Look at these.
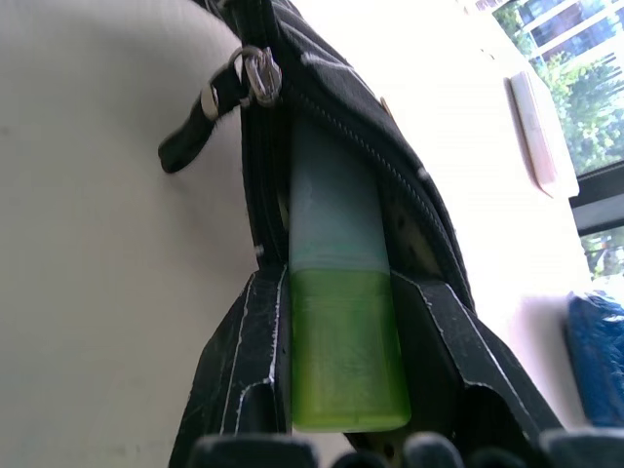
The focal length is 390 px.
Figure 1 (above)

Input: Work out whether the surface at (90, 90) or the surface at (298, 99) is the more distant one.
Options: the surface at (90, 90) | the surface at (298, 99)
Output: the surface at (90, 90)
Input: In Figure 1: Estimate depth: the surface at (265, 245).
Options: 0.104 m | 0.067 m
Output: 0.104 m
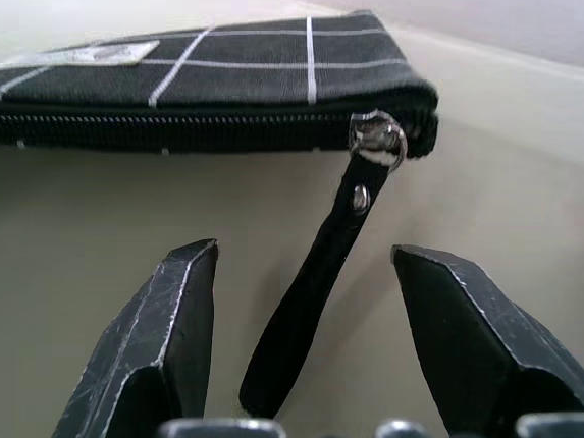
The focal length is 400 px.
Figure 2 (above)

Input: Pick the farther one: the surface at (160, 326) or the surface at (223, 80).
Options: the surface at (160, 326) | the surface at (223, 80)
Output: the surface at (223, 80)
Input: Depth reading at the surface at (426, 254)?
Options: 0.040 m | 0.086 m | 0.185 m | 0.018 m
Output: 0.086 m
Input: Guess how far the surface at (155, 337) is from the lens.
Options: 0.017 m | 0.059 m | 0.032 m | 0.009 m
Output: 0.059 m
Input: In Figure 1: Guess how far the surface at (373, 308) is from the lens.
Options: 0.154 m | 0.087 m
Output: 0.087 m
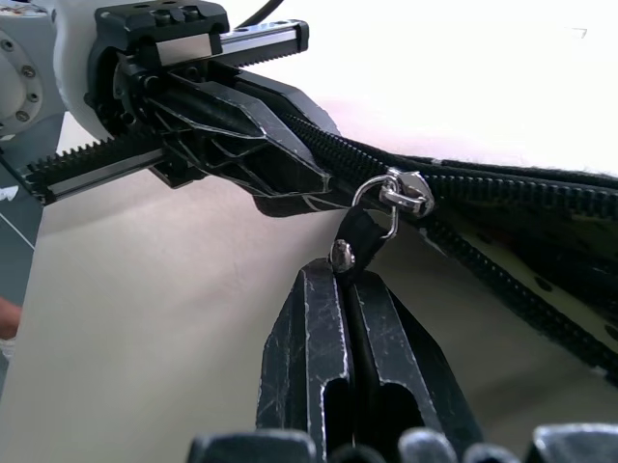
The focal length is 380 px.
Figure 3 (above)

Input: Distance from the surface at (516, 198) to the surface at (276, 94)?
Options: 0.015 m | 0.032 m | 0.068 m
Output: 0.068 m
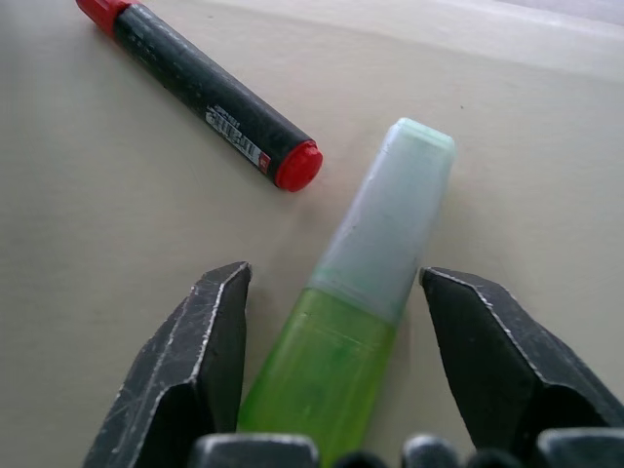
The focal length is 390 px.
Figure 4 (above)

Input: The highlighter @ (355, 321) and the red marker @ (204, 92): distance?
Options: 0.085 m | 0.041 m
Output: 0.085 m
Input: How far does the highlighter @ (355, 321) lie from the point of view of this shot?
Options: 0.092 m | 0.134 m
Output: 0.092 m
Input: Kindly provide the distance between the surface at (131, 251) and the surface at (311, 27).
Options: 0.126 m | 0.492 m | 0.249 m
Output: 0.126 m
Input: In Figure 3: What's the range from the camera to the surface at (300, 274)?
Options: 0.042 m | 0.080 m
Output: 0.080 m
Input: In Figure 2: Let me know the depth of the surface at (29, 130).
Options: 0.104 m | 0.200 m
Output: 0.104 m
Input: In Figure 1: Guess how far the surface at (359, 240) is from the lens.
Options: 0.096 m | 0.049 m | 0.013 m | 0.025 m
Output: 0.096 m
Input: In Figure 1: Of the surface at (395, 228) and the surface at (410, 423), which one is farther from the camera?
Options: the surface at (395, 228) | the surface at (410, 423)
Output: the surface at (395, 228)
